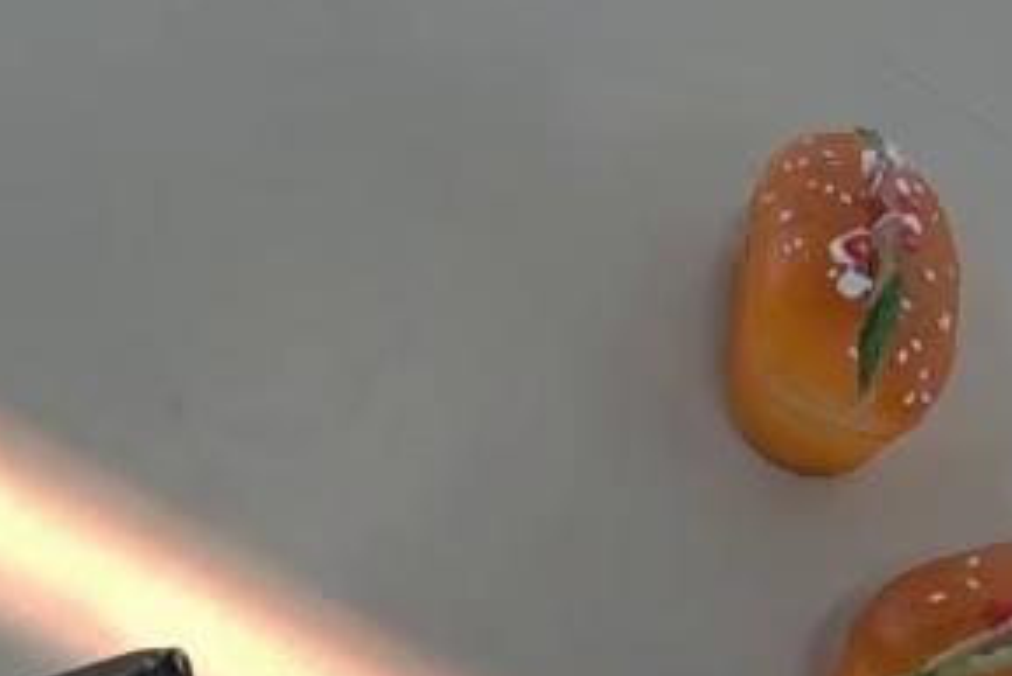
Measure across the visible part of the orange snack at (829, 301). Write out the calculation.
Real size ≈ 4.1 cm
Endpoints: (738, 295), (958, 311)
Size in the image = √((958 - 738)² + (311 - 295)²) = 221 px
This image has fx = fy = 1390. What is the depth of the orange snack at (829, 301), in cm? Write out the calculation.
Distance from the camera = focal length × real size / size in the image = 1390 × 4.1 / 221 = 25.8 cm
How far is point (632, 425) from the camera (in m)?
0.252
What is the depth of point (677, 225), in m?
0.291
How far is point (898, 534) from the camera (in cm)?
25.9
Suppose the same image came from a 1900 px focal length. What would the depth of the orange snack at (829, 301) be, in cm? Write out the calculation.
Distance from the camera = focal length × real size / size in the image = 1900 × 4.1 / 221 = 35.2 cm
